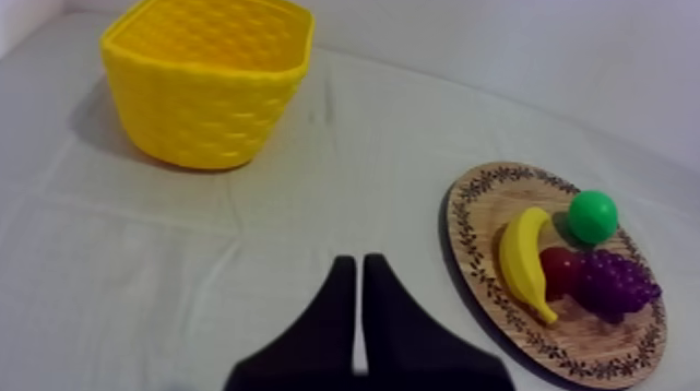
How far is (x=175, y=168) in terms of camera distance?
388 millimetres

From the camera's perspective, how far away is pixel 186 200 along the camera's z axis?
1.196ft

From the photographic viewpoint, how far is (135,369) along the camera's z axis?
241 mm

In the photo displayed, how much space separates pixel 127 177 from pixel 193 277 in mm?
132

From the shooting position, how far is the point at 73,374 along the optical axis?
0.725 ft

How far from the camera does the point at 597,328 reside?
37.4cm

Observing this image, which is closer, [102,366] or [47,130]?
[102,366]

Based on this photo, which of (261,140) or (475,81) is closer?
(261,140)

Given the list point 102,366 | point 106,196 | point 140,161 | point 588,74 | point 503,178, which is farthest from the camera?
point 588,74

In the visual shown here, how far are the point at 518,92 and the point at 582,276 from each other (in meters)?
0.441

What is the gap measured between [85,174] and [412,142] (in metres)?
0.389

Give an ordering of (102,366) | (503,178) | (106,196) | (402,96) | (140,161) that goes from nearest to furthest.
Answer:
1. (102,366)
2. (106,196)
3. (140,161)
4. (503,178)
5. (402,96)

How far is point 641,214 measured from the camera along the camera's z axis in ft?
1.947

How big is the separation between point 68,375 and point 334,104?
446 millimetres

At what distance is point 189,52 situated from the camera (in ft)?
1.628

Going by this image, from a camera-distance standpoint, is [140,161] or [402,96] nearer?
[140,161]

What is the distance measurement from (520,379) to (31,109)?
584mm

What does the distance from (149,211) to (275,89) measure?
15.4 centimetres

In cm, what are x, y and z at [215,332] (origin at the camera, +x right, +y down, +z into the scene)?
(-9.7, 9.9, 28.2)

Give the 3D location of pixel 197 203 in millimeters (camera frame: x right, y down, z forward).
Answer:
(-139, 7, 366)

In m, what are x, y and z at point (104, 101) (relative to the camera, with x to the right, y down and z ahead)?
(-0.290, -0.111, 0.429)

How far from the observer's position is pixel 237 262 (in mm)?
333

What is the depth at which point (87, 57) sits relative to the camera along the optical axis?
486 millimetres
